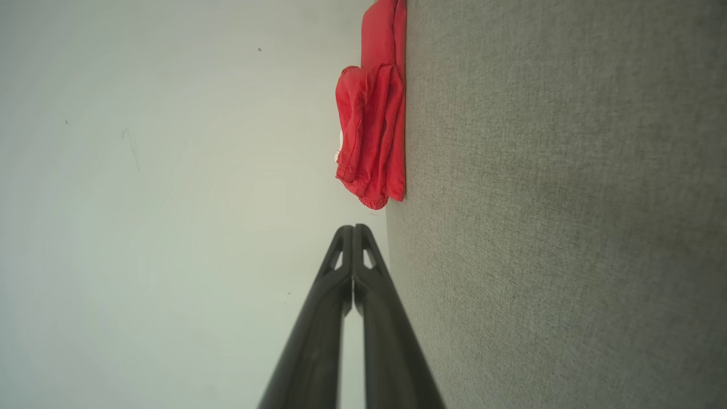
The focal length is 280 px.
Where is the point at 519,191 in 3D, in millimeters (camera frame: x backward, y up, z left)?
(-139, 6, -78)

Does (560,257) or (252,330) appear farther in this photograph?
(252,330)

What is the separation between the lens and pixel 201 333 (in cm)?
68.5

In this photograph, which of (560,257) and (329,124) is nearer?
(560,257)

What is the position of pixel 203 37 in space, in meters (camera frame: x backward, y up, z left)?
(-0.473, 0.284, 0.274)

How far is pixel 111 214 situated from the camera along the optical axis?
1.788 ft

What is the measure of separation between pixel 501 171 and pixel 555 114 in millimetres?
42

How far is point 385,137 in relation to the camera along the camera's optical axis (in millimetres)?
282

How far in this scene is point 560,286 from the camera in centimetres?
12.5

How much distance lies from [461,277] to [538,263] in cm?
7.4

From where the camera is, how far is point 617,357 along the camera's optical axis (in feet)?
0.345

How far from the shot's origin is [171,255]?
0.600 meters

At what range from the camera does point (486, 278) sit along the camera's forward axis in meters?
0.176

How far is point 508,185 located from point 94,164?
68.6cm

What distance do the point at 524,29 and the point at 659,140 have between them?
70 mm

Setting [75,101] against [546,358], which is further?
[75,101]

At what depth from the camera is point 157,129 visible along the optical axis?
0.510 meters
